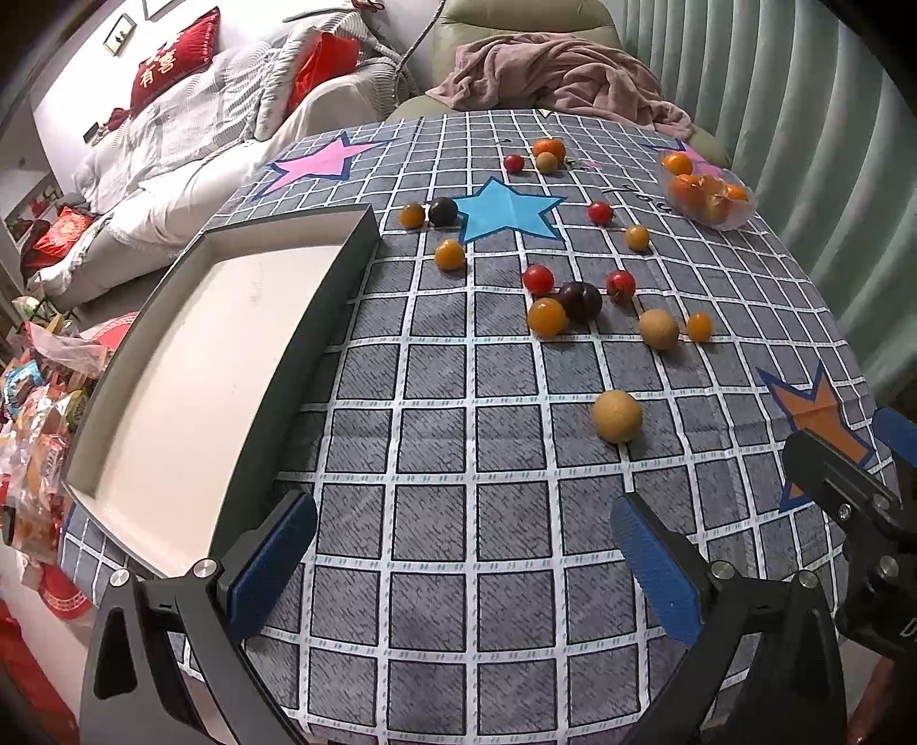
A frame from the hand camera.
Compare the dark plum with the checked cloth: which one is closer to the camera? The checked cloth.
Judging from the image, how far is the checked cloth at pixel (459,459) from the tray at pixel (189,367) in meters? 0.220 metres.
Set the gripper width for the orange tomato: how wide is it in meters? 0.023 metres.
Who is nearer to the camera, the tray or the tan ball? The tan ball.
